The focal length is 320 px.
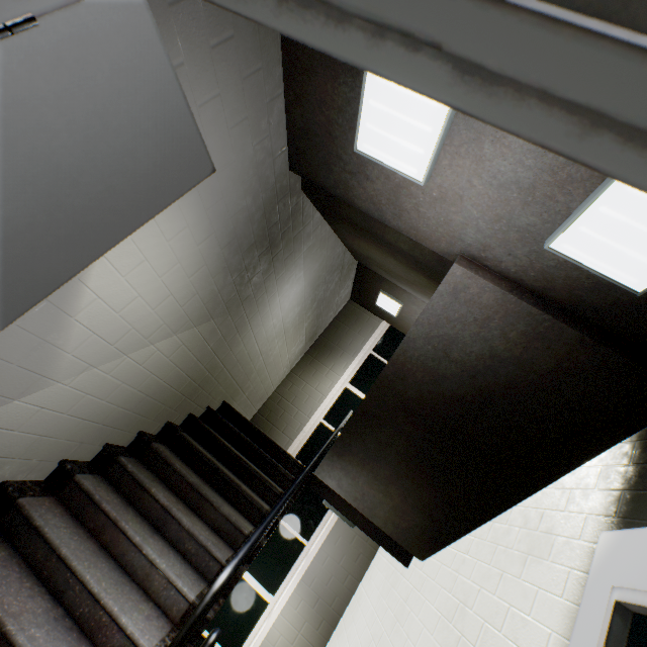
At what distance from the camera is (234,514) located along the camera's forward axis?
2.82 meters

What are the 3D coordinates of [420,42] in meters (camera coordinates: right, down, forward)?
(0.11, -0.33, 0.38)

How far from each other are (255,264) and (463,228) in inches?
71.5

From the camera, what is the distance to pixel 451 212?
6.60ft

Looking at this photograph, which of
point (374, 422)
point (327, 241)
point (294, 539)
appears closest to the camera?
point (374, 422)

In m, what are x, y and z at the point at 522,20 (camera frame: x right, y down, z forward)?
(0.19, -0.29, 0.31)

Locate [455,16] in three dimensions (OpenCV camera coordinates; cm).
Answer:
(14, -32, 34)

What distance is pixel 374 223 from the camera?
271cm

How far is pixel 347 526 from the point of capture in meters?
5.32

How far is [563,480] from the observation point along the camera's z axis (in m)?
2.35

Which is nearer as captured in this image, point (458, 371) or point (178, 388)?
point (458, 371)

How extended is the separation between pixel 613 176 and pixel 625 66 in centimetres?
12

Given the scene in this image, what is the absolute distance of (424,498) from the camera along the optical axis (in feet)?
10.4

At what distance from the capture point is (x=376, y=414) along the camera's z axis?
3.05 metres

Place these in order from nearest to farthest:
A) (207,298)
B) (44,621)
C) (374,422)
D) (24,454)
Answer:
(44,621) < (24,454) < (207,298) < (374,422)

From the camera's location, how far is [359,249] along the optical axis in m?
4.30

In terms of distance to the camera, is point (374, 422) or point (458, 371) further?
point (374, 422)

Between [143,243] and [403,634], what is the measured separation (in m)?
3.97

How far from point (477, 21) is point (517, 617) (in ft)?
9.44

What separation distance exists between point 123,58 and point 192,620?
1909mm

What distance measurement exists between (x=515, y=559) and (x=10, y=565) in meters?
3.13

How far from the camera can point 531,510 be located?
8.11 feet
